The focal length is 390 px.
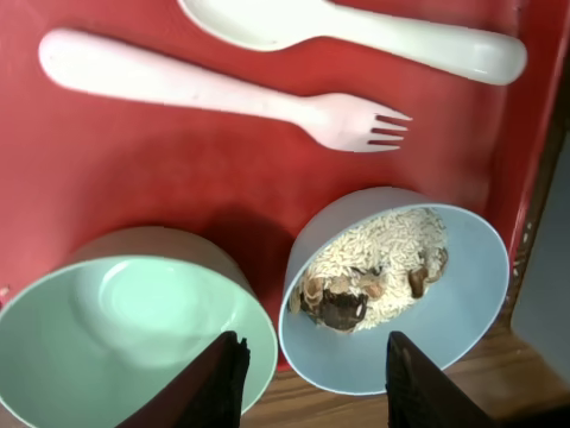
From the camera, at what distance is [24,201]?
18.3 cm

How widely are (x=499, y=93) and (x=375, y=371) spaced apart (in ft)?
0.546

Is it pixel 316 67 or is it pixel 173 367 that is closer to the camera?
pixel 316 67

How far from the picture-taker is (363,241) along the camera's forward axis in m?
0.199

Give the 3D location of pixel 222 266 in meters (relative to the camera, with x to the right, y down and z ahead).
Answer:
(-0.027, 0.023, 0.172)

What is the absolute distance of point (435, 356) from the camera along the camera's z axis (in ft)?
0.705

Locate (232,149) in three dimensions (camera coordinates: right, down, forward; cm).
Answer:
(-2.4, -3.0, 18.3)

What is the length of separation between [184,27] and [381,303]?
17.6 centimetres

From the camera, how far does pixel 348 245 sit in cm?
19.7

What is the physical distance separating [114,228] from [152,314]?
5.5cm

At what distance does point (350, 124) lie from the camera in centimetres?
17.5

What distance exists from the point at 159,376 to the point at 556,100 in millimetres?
272

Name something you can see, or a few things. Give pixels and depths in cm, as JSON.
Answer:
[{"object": "spoon", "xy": [350, 29], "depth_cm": 15.8}, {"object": "fork", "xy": [221, 96], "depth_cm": 16.8}]

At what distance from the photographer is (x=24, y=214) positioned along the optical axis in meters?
0.186

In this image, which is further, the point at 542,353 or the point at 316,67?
the point at 542,353

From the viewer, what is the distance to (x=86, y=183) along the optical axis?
0.182 m

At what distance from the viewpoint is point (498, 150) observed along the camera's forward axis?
20.3 cm

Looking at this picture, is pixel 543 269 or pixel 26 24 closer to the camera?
pixel 26 24
